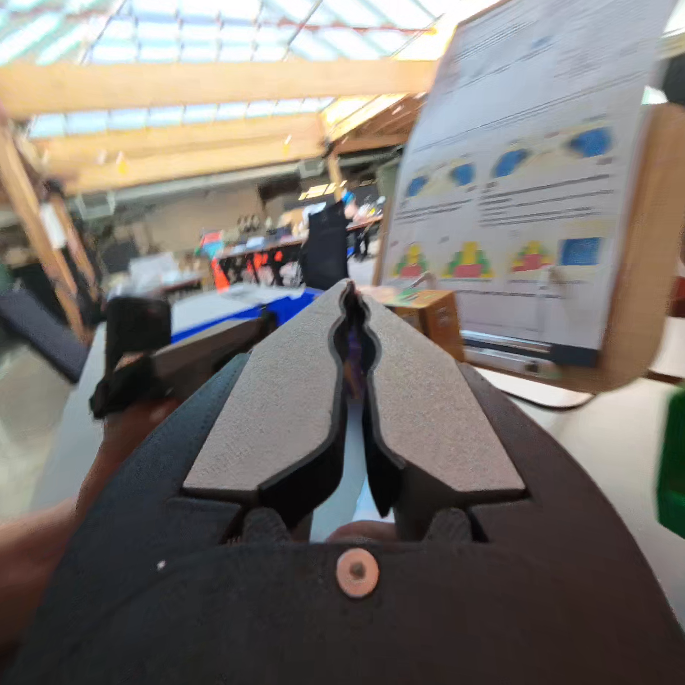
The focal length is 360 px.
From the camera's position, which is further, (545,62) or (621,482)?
(545,62)

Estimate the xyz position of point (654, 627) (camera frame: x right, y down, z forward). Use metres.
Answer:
(0.042, 0.037, 0.049)

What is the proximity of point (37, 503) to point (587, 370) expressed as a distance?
1.945ft

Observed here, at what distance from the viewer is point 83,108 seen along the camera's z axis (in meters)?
4.224

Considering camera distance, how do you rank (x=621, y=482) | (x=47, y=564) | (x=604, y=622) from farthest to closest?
(x=621, y=482) → (x=47, y=564) → (x=604, y=622)

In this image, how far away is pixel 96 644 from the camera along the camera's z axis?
0.153 ft

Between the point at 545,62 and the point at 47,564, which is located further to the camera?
the point at 545,62

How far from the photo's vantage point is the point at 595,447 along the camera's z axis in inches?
11.91

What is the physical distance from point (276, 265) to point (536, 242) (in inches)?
176.49

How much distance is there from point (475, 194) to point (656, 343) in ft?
0.745

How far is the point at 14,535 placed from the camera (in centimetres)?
24.4

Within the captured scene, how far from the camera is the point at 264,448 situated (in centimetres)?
7.3

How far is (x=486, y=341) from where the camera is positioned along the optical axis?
35.7cm

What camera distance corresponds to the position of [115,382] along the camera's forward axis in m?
0.206

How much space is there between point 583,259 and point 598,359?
3.35 inches

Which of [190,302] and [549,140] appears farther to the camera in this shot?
[190,302]

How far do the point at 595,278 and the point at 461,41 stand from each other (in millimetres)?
420

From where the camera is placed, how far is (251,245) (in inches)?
187.70

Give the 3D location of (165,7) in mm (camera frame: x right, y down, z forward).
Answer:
(-2354, -4519, 4697)

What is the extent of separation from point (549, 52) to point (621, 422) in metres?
0.380

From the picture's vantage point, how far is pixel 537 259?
328 mm

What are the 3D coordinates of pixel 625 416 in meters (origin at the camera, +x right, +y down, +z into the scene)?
(0.260, 0.066, 0.326)

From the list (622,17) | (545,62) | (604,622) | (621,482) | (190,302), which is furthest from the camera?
(190,302)
